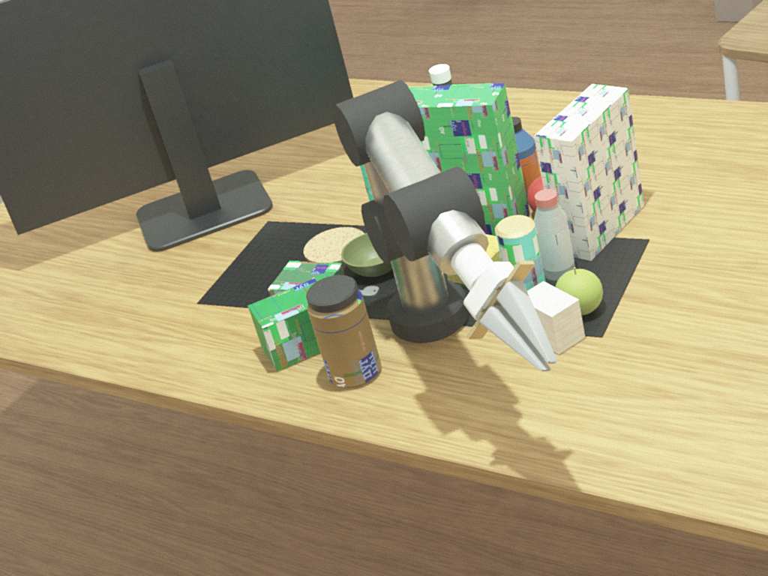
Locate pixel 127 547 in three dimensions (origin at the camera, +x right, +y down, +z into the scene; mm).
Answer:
(-498, 505, 2609)

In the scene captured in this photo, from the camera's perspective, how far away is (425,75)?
4.11 meters

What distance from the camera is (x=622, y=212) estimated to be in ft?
6.39

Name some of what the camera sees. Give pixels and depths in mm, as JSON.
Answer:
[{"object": "key", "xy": [370, 291], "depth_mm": 1966}, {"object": "block", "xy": [558, 316], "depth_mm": 1720}]

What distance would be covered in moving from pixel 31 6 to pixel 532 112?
0.85 meters

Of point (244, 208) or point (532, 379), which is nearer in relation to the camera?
point (532, 379)

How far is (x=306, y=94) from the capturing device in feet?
7.38

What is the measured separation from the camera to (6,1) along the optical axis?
202.5cm

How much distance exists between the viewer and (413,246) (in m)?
1.53

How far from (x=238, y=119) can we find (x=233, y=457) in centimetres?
83.0

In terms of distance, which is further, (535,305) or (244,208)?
(244,208)

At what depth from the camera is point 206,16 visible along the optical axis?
2.13 metres

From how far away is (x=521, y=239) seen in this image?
5.777 ft

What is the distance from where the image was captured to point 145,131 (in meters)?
2.19

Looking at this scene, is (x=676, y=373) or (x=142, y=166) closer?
(x=676, y=373)

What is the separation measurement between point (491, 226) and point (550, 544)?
667 millimetres

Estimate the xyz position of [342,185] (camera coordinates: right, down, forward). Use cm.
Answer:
(-7.0, -17.3, 226.4)

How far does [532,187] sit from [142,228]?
68.7 centimetres
